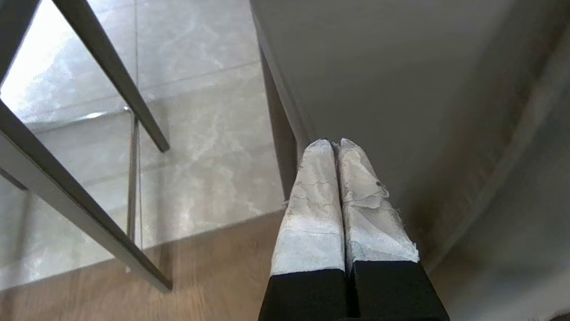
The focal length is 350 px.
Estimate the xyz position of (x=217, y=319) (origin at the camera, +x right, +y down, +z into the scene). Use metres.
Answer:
(-0.146, 0.347, 0.764)

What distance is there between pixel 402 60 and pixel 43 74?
145.9 cm

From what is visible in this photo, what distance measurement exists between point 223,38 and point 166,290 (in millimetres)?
986

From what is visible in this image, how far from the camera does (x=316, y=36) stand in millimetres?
362

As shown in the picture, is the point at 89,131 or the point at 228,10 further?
the point at 228,10

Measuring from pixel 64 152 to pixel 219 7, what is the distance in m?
0.874

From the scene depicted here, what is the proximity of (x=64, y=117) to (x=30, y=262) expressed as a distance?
517 mm

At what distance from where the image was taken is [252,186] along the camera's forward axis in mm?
966

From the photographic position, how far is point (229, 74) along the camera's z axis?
1269 mm

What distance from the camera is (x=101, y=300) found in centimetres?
81.0

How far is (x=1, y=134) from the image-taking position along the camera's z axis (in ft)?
1.322

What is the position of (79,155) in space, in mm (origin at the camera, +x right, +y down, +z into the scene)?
(-616, -15, 1085)

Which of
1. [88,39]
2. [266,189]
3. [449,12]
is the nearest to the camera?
[449,12]

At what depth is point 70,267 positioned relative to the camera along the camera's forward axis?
34.03 inches

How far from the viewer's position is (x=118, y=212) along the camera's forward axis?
952mm

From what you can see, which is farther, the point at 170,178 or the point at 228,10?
the point at 228,10

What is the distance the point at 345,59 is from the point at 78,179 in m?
0.955

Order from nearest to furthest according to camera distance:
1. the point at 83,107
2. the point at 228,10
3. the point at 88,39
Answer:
the point at 88,39, the point at 83,107, the point at 228,10

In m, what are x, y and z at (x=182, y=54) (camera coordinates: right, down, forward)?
(-0.388, -0.403, 1.366)

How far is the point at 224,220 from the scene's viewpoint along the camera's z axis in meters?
0.909

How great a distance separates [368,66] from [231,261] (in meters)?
0.640

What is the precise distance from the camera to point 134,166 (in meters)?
0.875
